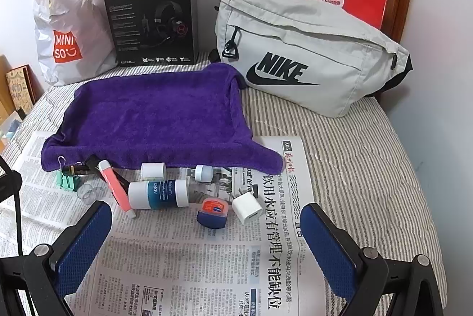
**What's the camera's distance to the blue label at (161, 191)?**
Around 26.1 cm.

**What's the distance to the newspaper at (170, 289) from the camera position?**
Around 20.4 cm.

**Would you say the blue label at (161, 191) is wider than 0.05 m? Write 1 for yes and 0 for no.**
0

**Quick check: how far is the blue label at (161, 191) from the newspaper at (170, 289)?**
Around 11.9 cm.

